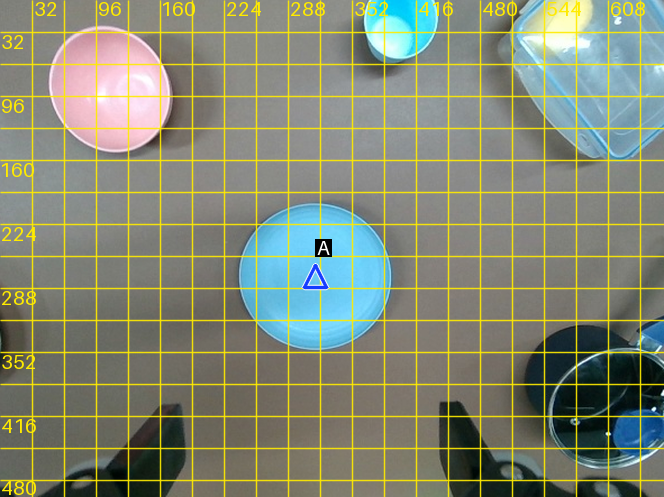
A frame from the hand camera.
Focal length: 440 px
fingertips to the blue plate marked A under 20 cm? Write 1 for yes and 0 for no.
0

